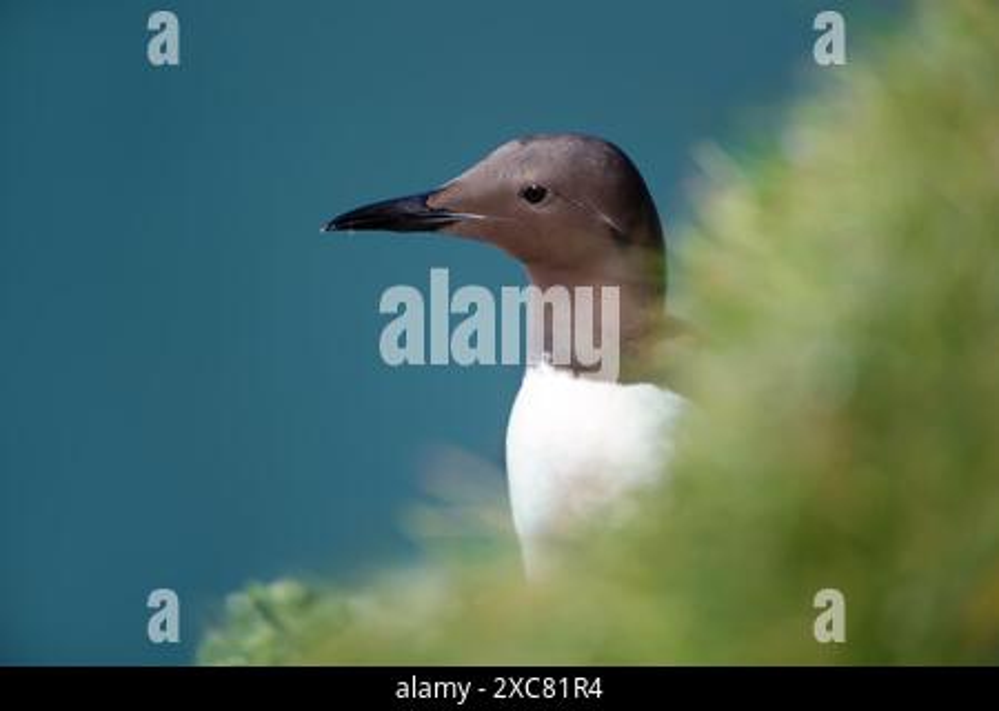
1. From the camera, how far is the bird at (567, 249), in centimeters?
84.4 cm
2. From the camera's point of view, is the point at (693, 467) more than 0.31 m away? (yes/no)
yes
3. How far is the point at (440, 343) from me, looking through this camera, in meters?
0.849 m
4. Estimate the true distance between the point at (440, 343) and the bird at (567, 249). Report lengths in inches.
2.3 in
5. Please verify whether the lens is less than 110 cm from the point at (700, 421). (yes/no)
yes
